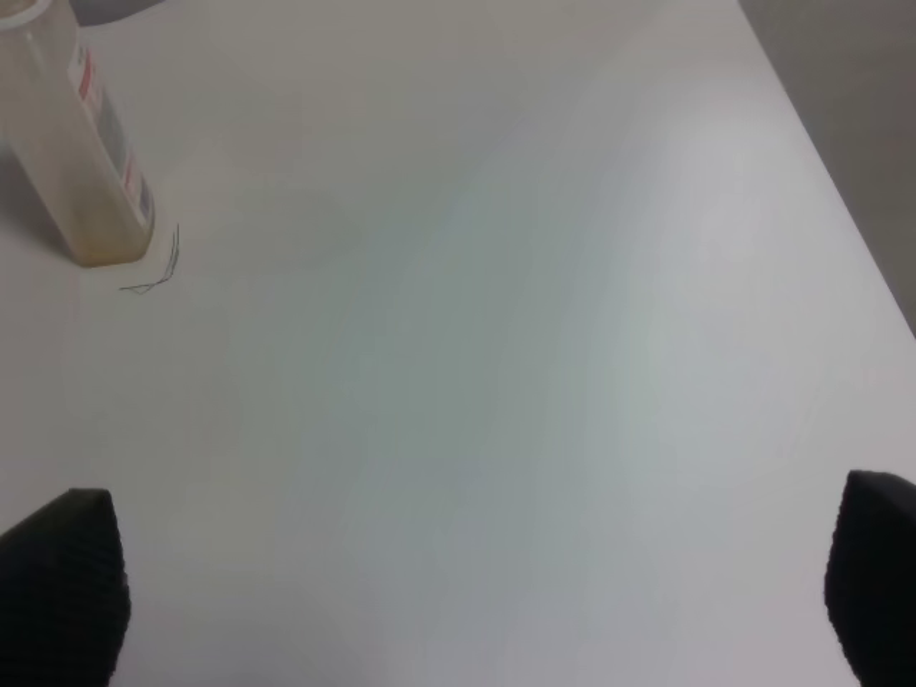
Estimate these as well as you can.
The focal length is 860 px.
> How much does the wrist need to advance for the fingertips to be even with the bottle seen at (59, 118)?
Approximately 310 mm.
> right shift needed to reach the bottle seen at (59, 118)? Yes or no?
No.
